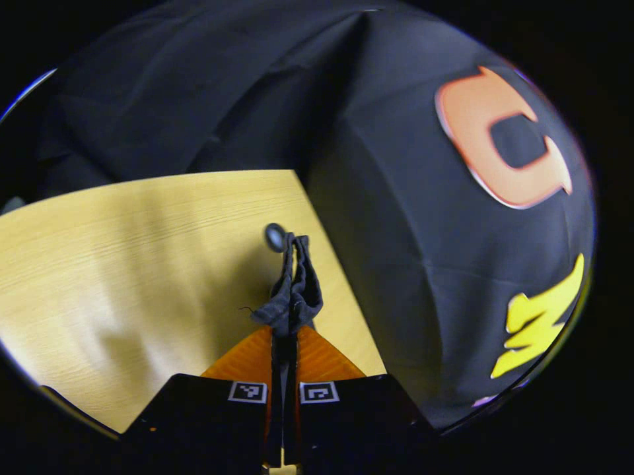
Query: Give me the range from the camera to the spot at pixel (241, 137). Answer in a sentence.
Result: The camera depth at the spot at pixel (241, 137) is 41 centimetres.
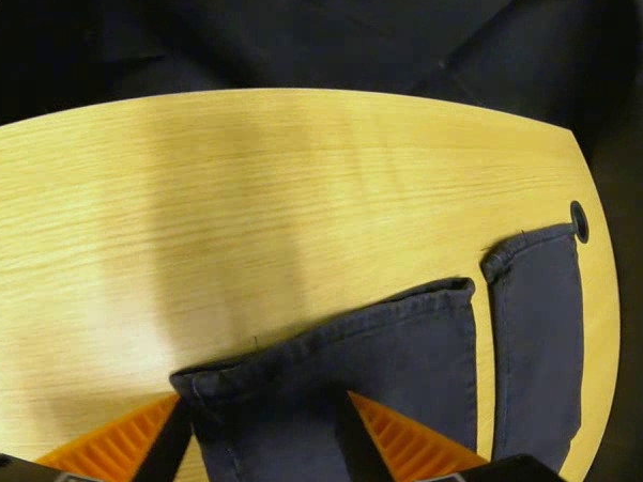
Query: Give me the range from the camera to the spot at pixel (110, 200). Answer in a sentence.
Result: The camera depth at the spot at pixel (110, 200) is 14 centimetres.
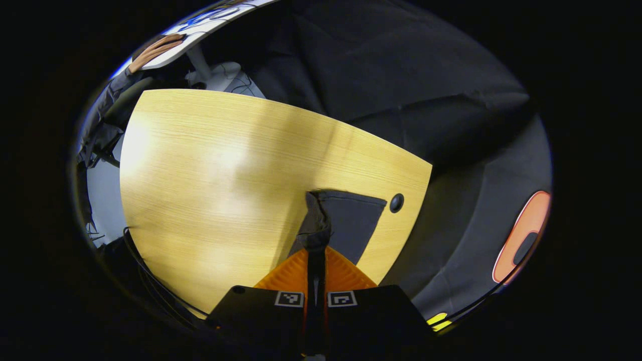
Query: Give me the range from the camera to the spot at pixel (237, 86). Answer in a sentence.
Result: The camera depth at the spot at pixel (237, 86) is 71 centimetres.
